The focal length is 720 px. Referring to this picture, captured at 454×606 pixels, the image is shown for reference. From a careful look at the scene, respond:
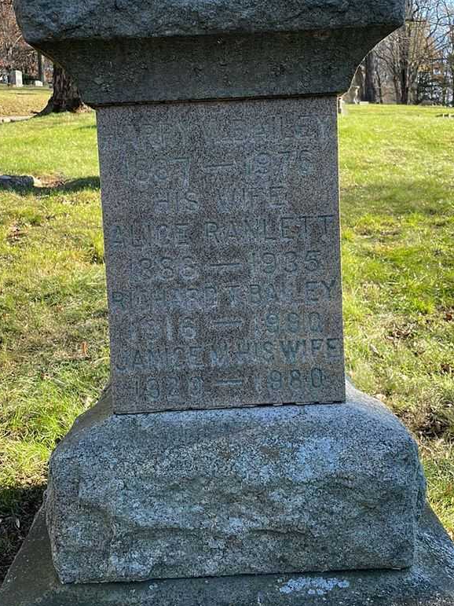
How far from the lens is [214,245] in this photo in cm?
215

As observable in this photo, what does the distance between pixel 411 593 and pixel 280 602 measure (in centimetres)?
38

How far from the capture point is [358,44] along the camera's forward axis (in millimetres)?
1961

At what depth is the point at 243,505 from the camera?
216 centimetres

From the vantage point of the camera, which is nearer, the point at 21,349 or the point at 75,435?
the point at 75,435

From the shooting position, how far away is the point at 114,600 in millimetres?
2124

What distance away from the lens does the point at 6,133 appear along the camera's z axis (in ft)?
47.6

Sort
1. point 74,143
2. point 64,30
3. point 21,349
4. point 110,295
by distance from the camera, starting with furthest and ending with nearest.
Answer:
point 74,143 → point 21,349 → point 110,295 → point 64,30

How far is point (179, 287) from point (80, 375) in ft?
7.05

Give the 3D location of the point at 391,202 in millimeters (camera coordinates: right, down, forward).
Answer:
(2041, -1249, 8966)

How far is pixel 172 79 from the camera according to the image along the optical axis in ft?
6.55

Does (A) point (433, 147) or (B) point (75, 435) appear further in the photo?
(A) point (433, 147)

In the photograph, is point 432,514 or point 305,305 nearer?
point 305,305

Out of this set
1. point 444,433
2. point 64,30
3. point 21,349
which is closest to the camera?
point 64,30

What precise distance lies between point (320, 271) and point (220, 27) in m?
0.76

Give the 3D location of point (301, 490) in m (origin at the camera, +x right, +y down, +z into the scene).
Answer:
(0.22, 0.55, 2.15)

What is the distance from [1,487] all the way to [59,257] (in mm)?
3181

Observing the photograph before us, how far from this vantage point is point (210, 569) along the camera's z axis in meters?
2.21

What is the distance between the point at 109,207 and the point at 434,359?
9.40 ft

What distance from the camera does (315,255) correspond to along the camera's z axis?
216cm

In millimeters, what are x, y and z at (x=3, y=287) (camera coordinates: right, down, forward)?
(-1704, -120, 5448)

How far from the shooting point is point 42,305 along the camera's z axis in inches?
204

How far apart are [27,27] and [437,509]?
7.87ft
